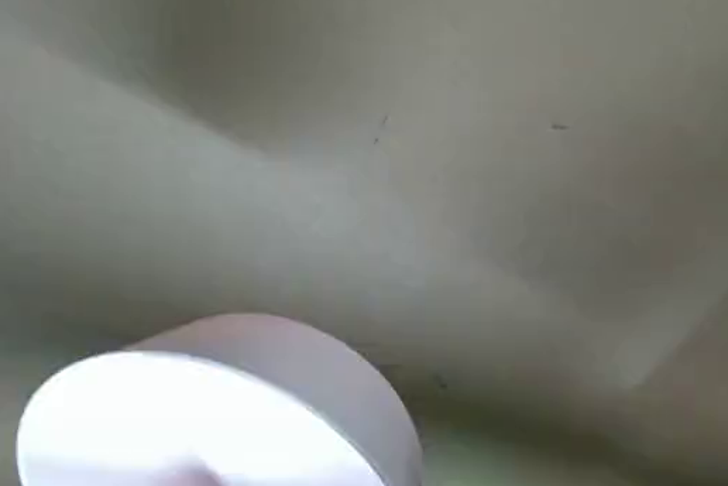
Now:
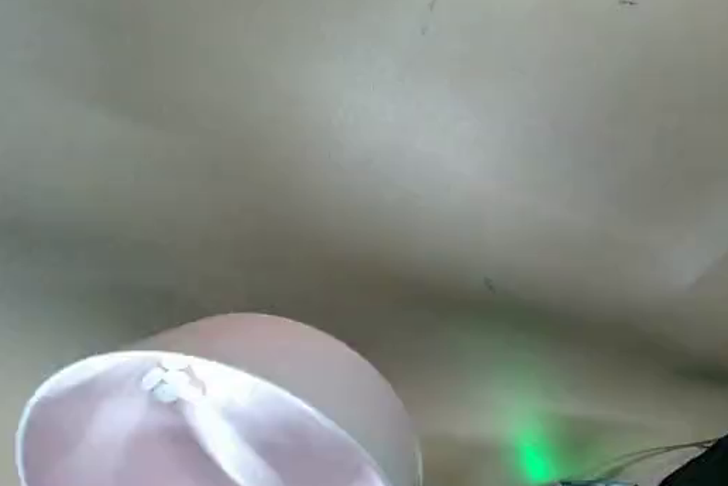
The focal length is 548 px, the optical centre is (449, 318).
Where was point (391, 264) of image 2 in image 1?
hidden
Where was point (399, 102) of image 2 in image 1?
[355, 205]
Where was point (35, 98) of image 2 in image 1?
[7, 185]
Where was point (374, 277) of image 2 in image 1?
hidden
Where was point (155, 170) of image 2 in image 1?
[116, 256]
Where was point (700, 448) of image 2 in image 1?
out of view
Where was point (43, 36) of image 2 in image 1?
[24, 131]
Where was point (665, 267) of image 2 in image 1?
[611, 370]
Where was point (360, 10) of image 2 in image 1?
[321, 125]
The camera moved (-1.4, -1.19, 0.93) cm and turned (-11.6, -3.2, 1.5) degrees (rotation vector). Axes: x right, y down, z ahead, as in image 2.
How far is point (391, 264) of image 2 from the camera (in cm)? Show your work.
In image 1: hidden, so can't triangulate
Depth ≈ 38.3 cm
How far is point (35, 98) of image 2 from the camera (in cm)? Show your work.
In image 1: (7, 185)
Lens distortion: small
Corrected for the turn = (7, 185) rotated by (11.6, 3.2, -1.5) degrees = (22, 81)
Disparity in y = 81 − 98 = -17 px
Pixels from centre = 81 − 318 = -237 px
Depth = (focal length × move down − pixels from centre × move ahead) ÷ disparity = (548 × (-1.19) − (-237) × 0.93) ÷ (-17) = (-652.12 − (-220.41)) ÷ (-17) = -431.71 ÷ (-17) = 25.4 cm
